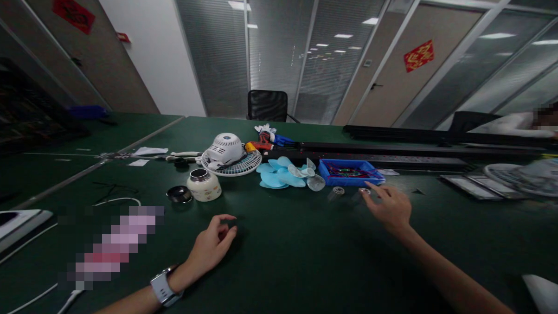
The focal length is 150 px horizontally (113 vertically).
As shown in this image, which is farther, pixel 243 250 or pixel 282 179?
pixel 282 179

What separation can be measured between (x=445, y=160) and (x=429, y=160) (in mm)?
85

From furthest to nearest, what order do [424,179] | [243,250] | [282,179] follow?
[424,179] > [282,179] > [243,250]

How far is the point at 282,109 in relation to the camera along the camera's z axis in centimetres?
171.9

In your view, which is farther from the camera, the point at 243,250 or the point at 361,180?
the point at 361,180

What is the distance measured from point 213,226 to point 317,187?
1.092ft

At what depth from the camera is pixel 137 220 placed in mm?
316

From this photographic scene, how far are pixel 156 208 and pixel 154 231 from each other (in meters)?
0.07

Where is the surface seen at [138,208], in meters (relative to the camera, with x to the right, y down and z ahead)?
(-0.319, 0.157, 0.323)

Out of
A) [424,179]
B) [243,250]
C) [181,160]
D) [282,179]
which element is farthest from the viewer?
[424,179]

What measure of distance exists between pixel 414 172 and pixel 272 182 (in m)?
0.61

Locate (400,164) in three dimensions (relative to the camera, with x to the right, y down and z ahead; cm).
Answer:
(51.2, 4.5, 62.0)

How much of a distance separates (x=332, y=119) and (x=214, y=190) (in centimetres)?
325.9

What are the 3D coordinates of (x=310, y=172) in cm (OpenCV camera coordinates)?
(10.6, 7.2, 48.5)

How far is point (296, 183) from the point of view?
1.482 ft

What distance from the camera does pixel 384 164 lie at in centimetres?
60.9

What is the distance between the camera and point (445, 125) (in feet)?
9.82

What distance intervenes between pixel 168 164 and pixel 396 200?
2.333 feet

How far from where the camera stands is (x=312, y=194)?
0.47m

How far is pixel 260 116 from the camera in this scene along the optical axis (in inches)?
64.60

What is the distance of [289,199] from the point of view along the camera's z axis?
43.8cm

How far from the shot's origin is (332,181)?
0.49 meters

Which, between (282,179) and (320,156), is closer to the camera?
(282,179)
